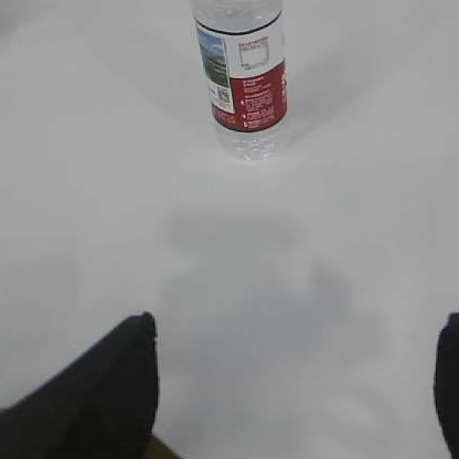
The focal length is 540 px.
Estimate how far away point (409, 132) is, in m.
0.48
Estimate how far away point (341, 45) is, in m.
0.55
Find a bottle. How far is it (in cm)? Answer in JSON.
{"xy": [235, 7], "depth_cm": 35.4}
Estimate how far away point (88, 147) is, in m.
0.47
